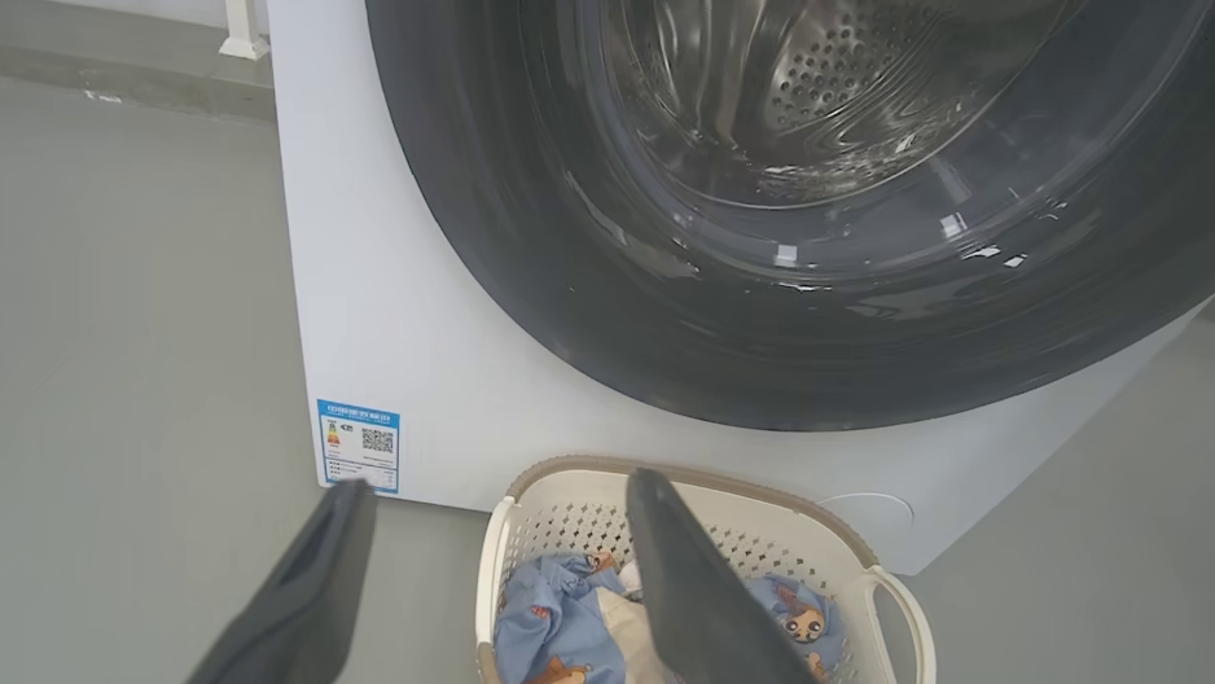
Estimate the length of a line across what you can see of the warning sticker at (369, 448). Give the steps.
Physical size ≈ 6.3 cm
Endpoints: (320, 441), (397, 453)
Size in pixels = √((397 − 320)² + (453 − 441)²) = 78 px
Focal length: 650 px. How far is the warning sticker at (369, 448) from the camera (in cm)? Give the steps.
Distance from the camera = focal length × physical size / size in pixels = 650 × 6.3 / 78 = 52.5 cm
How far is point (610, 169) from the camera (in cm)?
36.0
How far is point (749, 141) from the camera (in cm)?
38.3
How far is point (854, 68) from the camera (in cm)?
35.2
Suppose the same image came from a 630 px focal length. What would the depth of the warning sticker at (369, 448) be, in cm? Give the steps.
Distance from the camera = focal length × physical size / size in pixels = 630 × 6.3 / 78 = 50.9 cm
